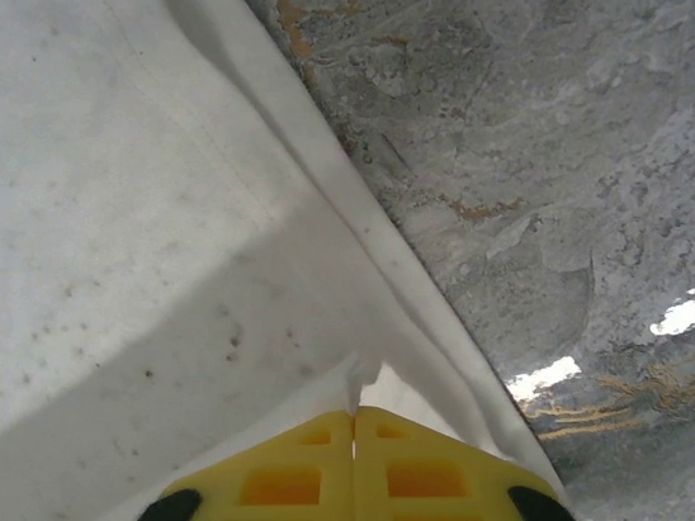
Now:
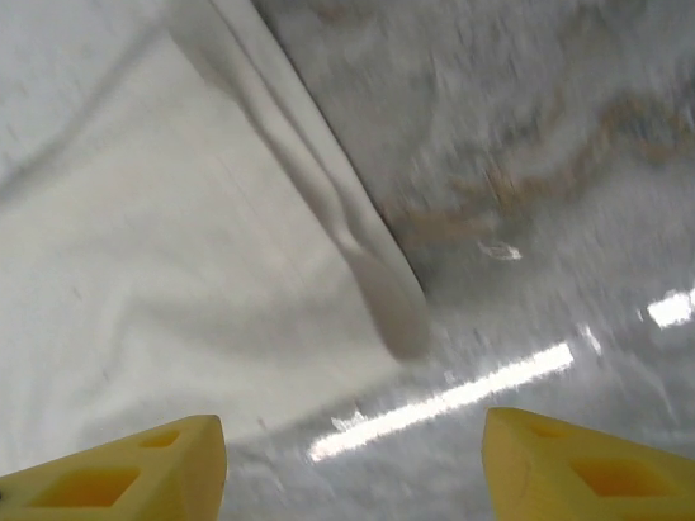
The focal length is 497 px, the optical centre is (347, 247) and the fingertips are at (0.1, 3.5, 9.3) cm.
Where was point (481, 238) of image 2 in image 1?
[637, 432]
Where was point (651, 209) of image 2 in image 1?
out of view
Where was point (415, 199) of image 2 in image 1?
[562, 396]
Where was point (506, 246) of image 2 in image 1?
[666, 440]
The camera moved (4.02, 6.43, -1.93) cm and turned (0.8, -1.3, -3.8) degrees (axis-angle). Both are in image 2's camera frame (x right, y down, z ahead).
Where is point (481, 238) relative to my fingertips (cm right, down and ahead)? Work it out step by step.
In image 1: (637, 432)
Lens distortion: small
Without the rotation = (637, 432) rotated by (-0.8, 1.3, 3.8) degrees = (641, 462)
Parallax in y = 462 − 238 = 224 px
Pixels from centre = 462 − 247 = 215 px
Depth = (focal length × move down − pixels from centre × move ahead) / parallax = (497 × 6.43 − 215 × (-1.93)) / 224 = (3195.71 − (-414.95)) / 224 = 3610.66 / 224 = 16.1 cm
Right of the camera = (x − centre x) × depth / focal length = (481 − 347) × 16.1 / 497 = 4.3 cm
Down from the camera = (y − centre y) × depth / focal length = (238 − 247) × 16.1 / 497 = -0.3 cm
From the fingertips = (right, down, depth) − fingertips = (4.3, -0.3, 16.1) − (0.1, 3.5, 9.3) = (4.2, -3.8, 6.8) cm
If I closed now, would that point be between the fingertips? no
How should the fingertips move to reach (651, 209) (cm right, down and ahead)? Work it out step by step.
In image 1: out of view, so can't triangulate
Depth by eye ≈ 14.4 cm
Right of the camera = (x − centre x) × depth / focal length = (651 − 347) × 14.4 / 497 = 8.8 cm
Down from the camera = (y − centre y) × depth / focal length = (209 − 247) × 14.4 / 497 = -1.1 cm
From the fingertips = (right, down, depth) − fingertips = (8.8, -1.1, 14.4) − (0.1, 3.5, 9.3) = (8.7, -4.6, 5.1) cm
If I closed now, would that point be between the fingertips? no
